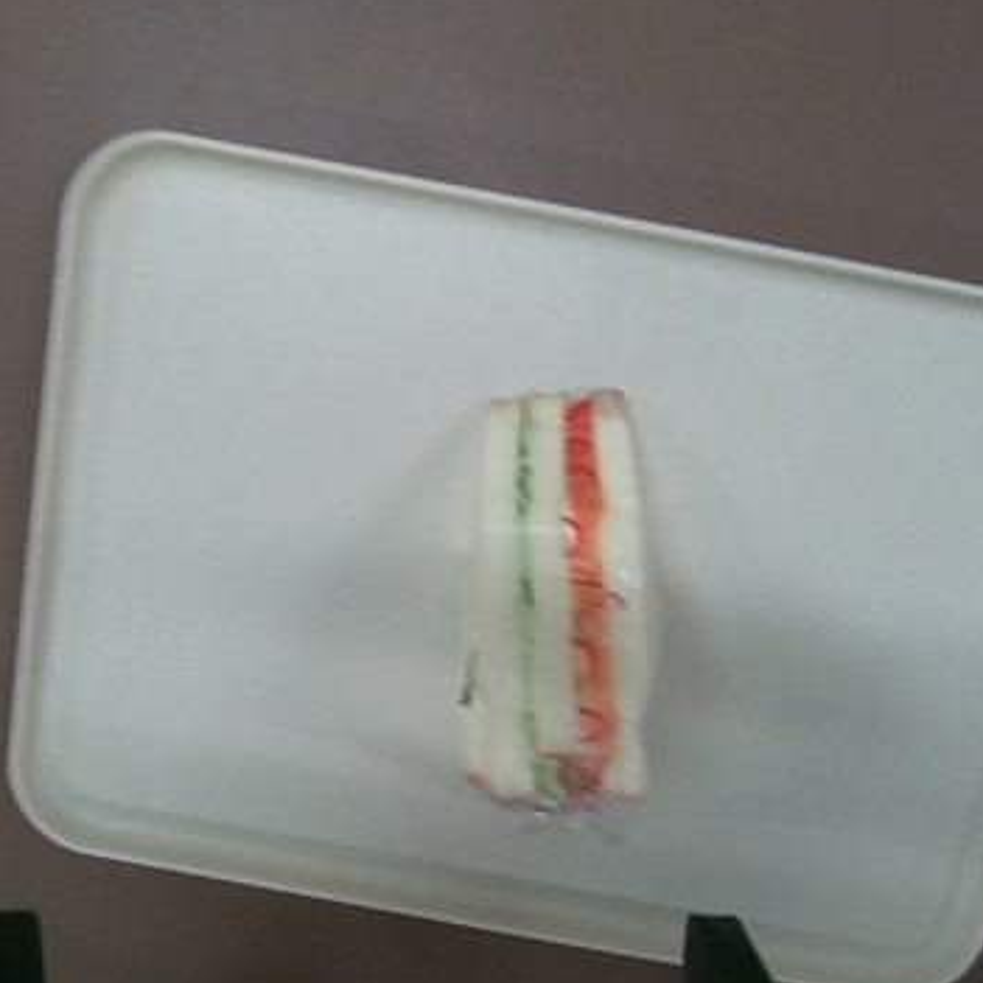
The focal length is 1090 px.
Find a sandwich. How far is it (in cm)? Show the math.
Position in the image: (553, 609)
Opposite edges: (467, 595), (651, 602)
Size in the image = √((651 - 467)² + (602 - 595)²) = 184 px
True size ≈ 5.8 cm
Depth = focal length × true size / size in the image = 1090 × 5.8 / 184 = 34.4 cm
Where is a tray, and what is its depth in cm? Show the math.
Position in the image: (250, 427)
Opposite edges: (492, 929), (627, 221)
Size in the image = √((627 - 492)² + (929 - 221)²) = 721 px
True size ≈ 26.9 cm
Depth = focal length × true size / size in the image = 1090 × 26.9 / 721 = 40.7 cm
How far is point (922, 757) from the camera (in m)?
0.41
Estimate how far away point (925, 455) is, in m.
0.38
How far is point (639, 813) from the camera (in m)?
0.42
